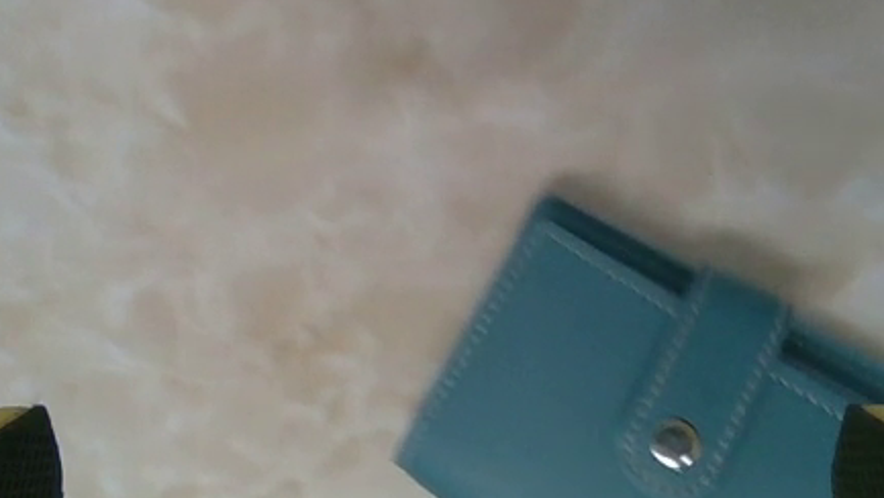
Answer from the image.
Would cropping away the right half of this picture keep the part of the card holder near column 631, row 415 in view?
no
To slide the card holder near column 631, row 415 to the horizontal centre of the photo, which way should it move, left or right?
left
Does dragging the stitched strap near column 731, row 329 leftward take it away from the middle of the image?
no
